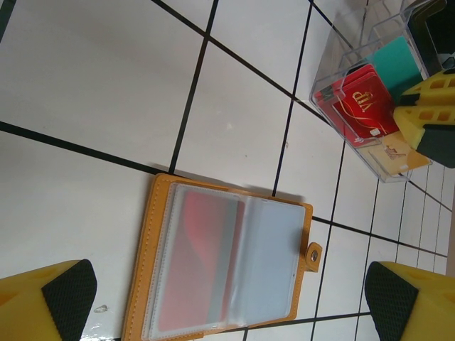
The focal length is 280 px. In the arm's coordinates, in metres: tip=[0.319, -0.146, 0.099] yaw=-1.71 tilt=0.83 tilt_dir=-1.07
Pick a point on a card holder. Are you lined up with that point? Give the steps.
Card holder: pixel (229, 248)
Where the gripper would land if lowered straight down: (127, 231)
Gap right in the picture: about 0.068 m
Gap up in the picture: about -0.020 m
Picture right, in the arm's axes = (cos(yaw), sin(yaw)) = (cos(-1.71), sin(-1.71)) = (-0.139, -0.990)
Picture up, in the arm's axes = (-sin(yaw), cos(yaw)) = (0.990, -0.139)
Move = gap right * picture right + gap up * picture up = 0.068 * (-0.139, -0.990) + (-0.020) * (0.990, -0.139) = (-0.029, -0.065) m
Goal = tip + move = (0.319, -0.146) + (-0.029, -0.065) = (0.290, -0.211) m
Length of the move = sqrt((-0.029)^2 + (-0.065)^2) = 0.071 m
Lined up (within 0.02 m)? 0.071 >= 0.02, so no
